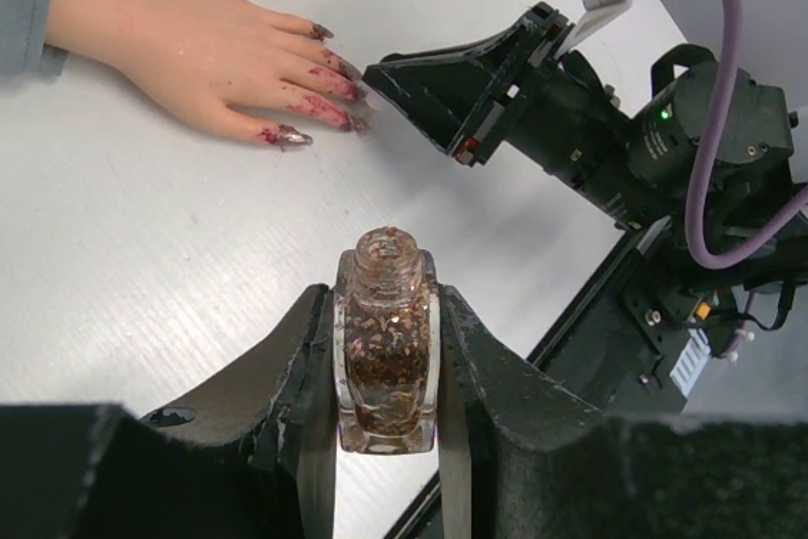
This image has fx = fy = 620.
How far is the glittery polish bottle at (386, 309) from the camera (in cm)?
13.0
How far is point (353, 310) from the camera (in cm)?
11.9
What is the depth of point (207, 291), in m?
0.373
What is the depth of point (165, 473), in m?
0.041
